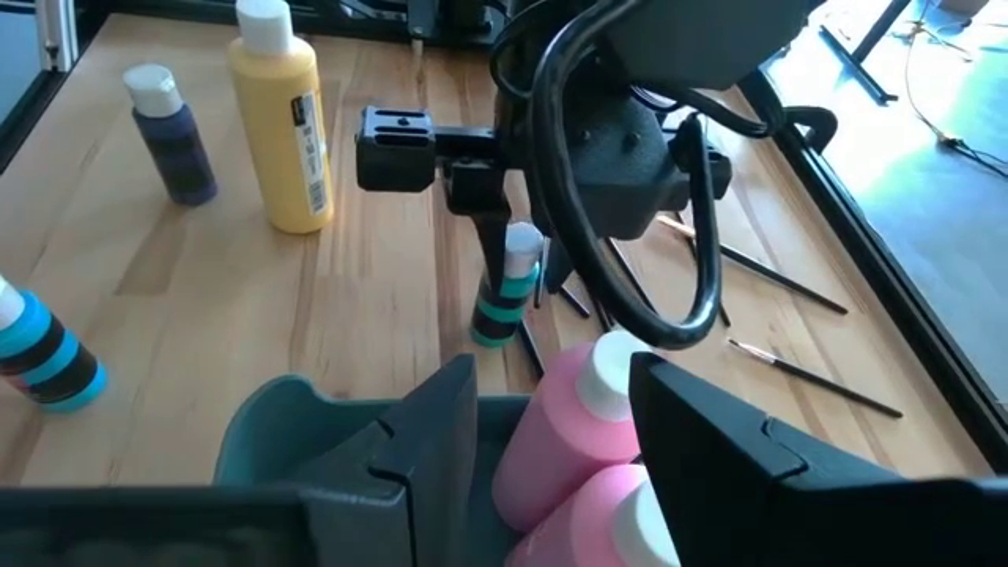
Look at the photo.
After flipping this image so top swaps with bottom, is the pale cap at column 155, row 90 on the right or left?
left
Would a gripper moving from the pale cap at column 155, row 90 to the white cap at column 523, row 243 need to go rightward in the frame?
yes
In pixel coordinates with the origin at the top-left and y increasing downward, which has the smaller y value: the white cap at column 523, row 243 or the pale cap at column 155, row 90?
the pale cap
